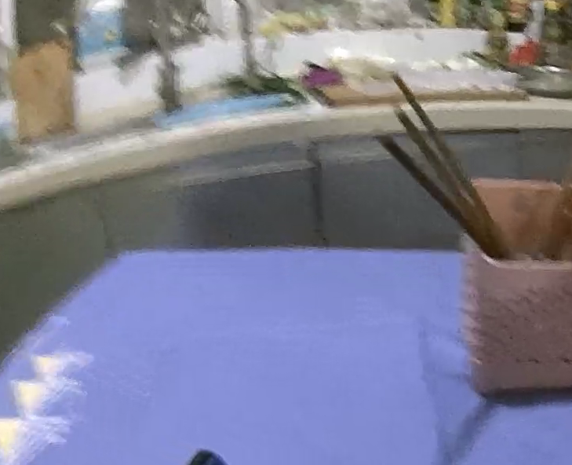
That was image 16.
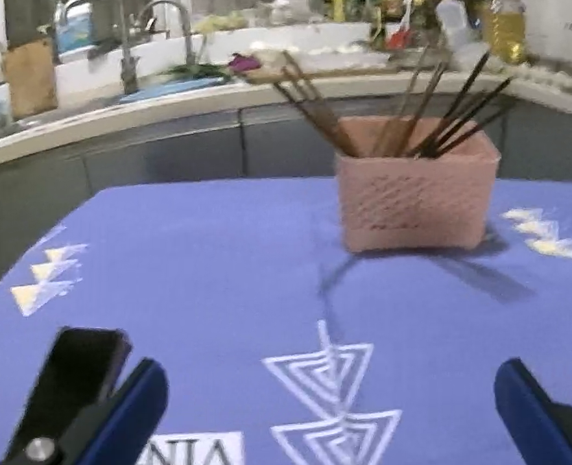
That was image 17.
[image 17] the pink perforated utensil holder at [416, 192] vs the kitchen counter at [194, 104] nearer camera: the pink perforated utensil holder
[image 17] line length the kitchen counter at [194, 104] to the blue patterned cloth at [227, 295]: 59 cm
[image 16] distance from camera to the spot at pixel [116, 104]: 123 cm
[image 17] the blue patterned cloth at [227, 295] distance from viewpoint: 36 cm
